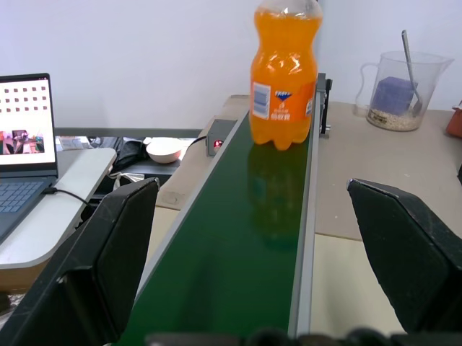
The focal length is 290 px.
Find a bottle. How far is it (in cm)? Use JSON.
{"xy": [284, 75], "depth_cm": 24.2}
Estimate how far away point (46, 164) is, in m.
0.607
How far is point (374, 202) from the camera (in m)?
0.088
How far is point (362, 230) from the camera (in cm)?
9.5
